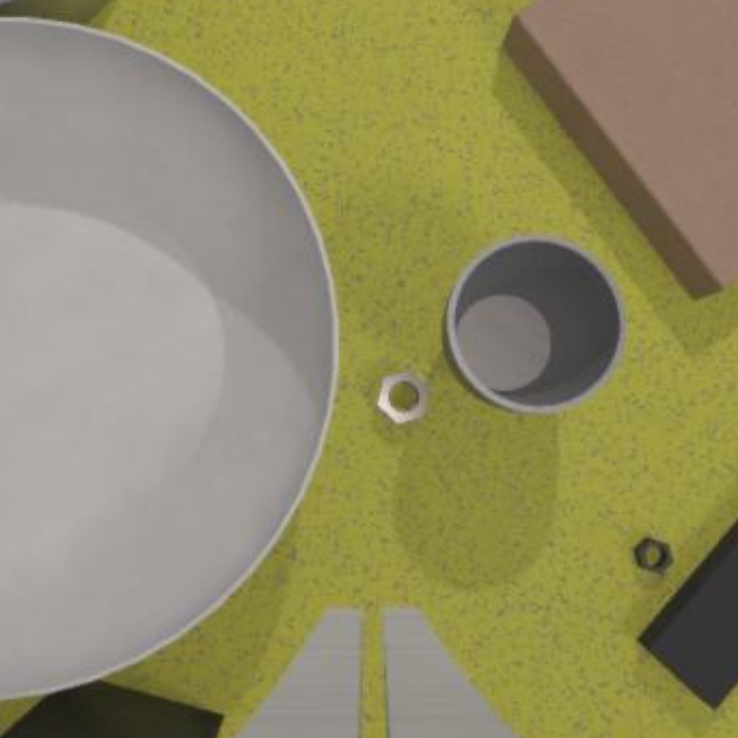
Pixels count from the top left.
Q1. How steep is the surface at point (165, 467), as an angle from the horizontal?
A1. 1 deg.

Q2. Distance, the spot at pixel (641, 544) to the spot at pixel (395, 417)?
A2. 0.113m.

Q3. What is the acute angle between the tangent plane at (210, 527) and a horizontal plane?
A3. 37 deg.

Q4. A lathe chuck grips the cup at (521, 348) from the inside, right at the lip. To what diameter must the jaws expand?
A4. 0.057m.

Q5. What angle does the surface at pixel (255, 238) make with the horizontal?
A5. 39 deg.

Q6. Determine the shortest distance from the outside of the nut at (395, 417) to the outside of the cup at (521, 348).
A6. 0.013m.

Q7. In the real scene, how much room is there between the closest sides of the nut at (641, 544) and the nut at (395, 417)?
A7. 0.103m.

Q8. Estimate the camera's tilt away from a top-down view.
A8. 5 deg.

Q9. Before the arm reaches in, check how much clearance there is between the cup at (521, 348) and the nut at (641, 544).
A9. 0.074m.

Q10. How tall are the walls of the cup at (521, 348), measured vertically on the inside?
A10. 0.057m.

